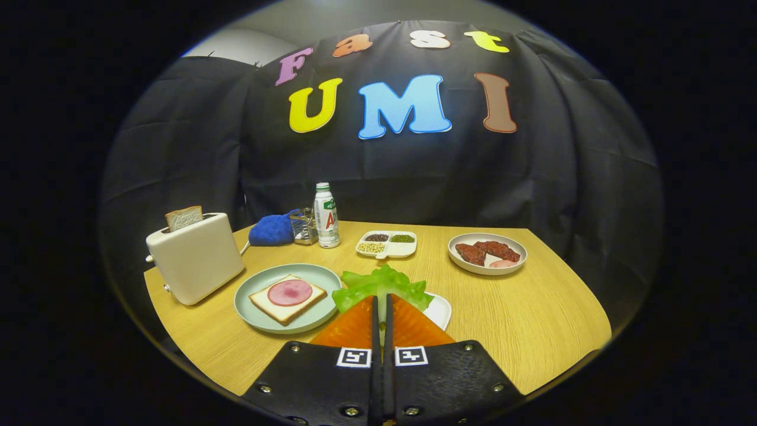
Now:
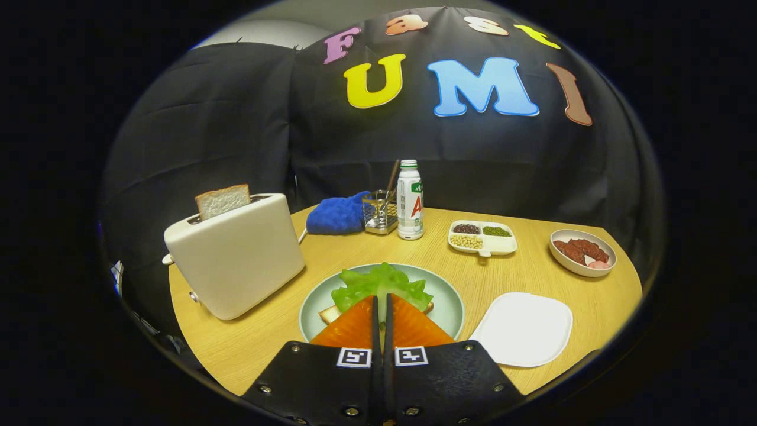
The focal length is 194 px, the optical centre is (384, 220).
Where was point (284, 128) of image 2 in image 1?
[235, 149]
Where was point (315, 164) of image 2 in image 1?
[261, 183]
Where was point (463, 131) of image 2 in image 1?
[382, 151]
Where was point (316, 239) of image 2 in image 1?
[256, 249]
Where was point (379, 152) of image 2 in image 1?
[312, 173]
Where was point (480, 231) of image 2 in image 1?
[388, 238]
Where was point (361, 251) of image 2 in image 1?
[288, 257]
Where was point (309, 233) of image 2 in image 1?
[251, 245]
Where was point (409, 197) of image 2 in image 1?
[322, 213]
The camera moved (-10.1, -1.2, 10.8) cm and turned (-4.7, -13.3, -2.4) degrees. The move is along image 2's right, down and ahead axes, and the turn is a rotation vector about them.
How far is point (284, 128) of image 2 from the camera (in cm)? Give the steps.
In image 1: (235, 149)
Lens distortion: too large to triangulate
Depth by eye ≈ 92.5 cm
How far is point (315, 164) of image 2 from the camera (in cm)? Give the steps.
In image 1: (261, 183)
Lens distortion: too large to triangulate
Depth by eye ≈ 94.3 cm
